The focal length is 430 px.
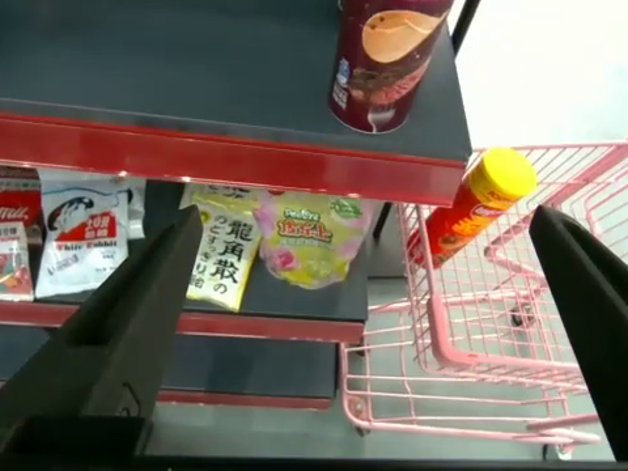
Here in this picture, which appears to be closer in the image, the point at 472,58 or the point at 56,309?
the point at 56,309

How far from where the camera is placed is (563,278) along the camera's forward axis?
101mm

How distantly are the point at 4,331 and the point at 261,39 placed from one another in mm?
1017

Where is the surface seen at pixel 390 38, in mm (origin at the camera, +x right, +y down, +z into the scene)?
(46, -119, 258)

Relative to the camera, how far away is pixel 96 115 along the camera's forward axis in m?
0.320

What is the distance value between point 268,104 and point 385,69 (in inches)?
3.99

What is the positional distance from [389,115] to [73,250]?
0.571m

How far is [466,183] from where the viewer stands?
520 millimetres

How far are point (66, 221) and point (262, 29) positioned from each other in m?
0.480

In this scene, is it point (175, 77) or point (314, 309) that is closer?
point (175, 77)

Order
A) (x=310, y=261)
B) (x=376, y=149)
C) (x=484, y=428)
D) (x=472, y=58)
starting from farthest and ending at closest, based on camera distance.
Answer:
(x=472, y=58), (x=484, y=428), (x=310, y=261), (x=376, y=149)

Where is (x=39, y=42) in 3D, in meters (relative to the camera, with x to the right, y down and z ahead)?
(-0.218, -0.154, 0.352)

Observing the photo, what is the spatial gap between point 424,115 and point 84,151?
263 millimetres

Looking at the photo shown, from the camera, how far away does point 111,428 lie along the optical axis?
0.206 feet

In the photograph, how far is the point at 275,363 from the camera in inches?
41.13

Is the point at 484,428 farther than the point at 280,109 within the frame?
Yes

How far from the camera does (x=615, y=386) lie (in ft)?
0.269

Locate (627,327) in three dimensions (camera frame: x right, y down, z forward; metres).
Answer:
(0.058, 0.017, 0.078)

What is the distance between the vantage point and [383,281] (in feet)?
4.243

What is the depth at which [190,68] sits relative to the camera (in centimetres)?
35.2

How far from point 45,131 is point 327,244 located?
1.274 feet

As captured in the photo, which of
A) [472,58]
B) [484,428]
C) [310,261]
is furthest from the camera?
[472,58]

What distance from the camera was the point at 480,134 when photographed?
171.9 cm
